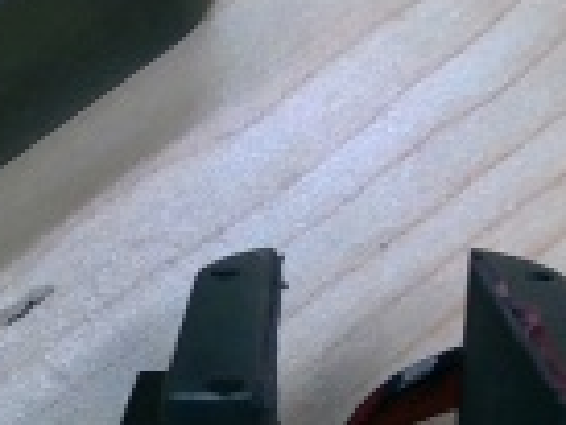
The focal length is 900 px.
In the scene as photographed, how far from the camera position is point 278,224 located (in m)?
0.13

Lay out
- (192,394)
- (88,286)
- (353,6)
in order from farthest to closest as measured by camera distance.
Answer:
(353,6), (88,286), (192,394)

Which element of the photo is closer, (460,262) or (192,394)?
(192,394)

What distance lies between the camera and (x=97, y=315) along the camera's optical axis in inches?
4.74

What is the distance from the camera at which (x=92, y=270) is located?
0.12 m

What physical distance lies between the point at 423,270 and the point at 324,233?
15mm

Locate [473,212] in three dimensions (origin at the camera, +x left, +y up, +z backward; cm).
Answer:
(-2.8, 0.0, -13.2)

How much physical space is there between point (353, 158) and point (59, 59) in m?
0.04

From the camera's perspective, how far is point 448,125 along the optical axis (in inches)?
5.45

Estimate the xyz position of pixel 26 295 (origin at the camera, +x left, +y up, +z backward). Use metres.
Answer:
(0.035, -0.011, -0.121)

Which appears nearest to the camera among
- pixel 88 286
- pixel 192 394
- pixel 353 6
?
pixel 192 394

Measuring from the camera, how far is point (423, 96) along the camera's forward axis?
141 mm

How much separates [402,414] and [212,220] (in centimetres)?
3.8

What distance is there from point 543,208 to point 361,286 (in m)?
0.03

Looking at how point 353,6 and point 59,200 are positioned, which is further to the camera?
point 353,6

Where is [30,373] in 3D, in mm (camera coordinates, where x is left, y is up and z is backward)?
(33, -21, -116)

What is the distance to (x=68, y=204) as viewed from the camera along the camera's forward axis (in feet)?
0.42

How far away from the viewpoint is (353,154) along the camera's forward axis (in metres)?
0.14

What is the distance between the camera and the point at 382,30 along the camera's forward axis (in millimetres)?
146

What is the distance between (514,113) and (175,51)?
0.05m

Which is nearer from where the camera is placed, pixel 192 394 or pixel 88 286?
pixel 192 394

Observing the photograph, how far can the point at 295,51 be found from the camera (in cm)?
14.3

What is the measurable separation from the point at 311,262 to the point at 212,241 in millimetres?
14
